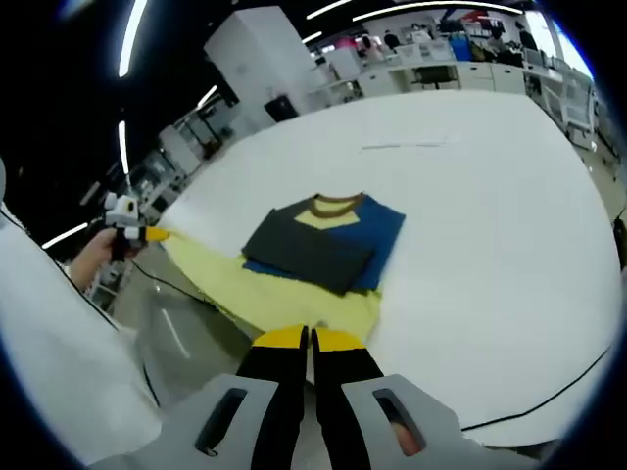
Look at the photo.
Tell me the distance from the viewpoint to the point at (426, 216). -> About 13 inches.
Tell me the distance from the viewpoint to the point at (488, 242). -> About 9 inches.
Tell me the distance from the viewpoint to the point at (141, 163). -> About 169 inches.
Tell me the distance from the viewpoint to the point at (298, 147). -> About 33 inches.
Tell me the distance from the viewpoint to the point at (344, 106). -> About 40 inches.
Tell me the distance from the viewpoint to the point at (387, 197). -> About 16 inches.
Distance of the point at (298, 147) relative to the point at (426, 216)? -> About 27 inches.
